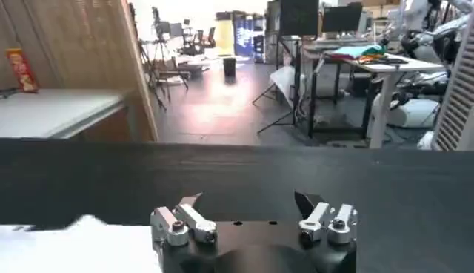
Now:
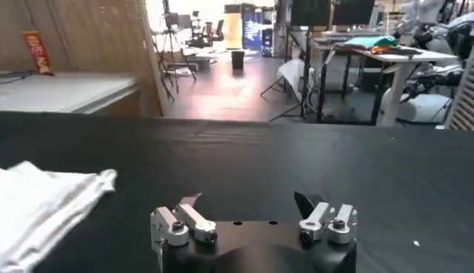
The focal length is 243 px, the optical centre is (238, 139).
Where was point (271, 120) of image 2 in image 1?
[263, 129]
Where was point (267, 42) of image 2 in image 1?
[259, 49]
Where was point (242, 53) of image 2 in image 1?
[234, 60]
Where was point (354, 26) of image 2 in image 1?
[343, 33]
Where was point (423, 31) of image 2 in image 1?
[409, 38]
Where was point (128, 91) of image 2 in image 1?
[115, 108]
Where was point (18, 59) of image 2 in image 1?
[2, 76]
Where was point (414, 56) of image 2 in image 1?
[400, 66]
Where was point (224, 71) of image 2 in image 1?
[216, 79]
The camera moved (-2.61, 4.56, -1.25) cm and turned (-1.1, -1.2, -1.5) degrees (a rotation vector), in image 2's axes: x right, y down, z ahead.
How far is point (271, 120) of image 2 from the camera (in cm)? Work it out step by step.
Same point in image 1: (263, 129)
Lens distortion: small
With the camera's turn undone = (263, 129) rotated by (1.1, 1.2, 1.5) degrees = (268, 125)
Parallax in y = 125 - 120 = 5 px, too small to triangulate
Depth by eye ≈ 265.0 cm
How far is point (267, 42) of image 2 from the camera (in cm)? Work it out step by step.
Same point in image 1: (259, 49)
Lens distortion: small
With the camera's turn undone = (259, 49) rotated by (1.1, 1.2, 1.5) degrees = (267, 44)
Parallax in y = 44 - 42 = 2 px, too small to triangulate
Depth by eye ≈ 637.3 cm
